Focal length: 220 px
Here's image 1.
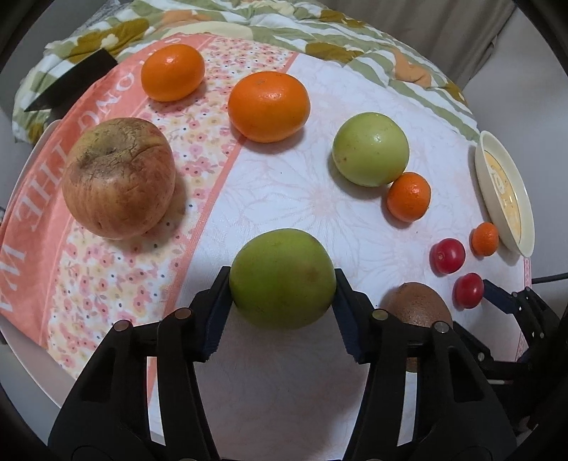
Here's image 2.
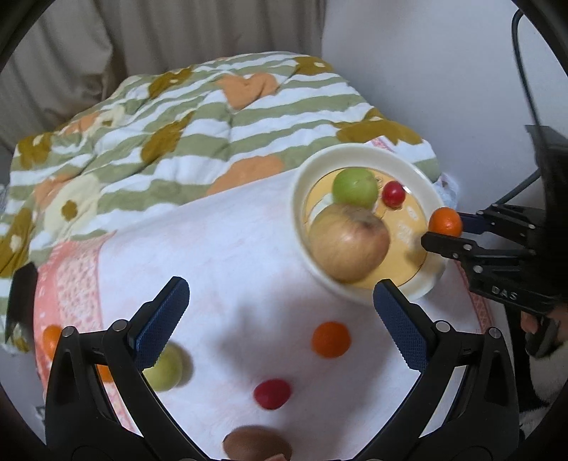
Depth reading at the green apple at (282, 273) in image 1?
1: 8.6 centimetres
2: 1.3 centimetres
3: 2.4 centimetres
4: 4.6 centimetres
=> 1
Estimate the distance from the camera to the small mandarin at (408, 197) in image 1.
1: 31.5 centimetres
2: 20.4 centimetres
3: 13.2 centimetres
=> 3
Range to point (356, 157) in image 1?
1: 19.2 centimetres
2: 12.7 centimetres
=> 2
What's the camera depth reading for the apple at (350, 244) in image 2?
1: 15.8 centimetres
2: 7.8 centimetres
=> 1
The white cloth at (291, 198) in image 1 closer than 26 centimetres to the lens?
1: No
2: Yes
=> 2
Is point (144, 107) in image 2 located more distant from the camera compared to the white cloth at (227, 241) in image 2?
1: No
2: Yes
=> 2
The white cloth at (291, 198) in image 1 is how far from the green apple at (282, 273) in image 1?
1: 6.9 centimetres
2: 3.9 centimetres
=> 1
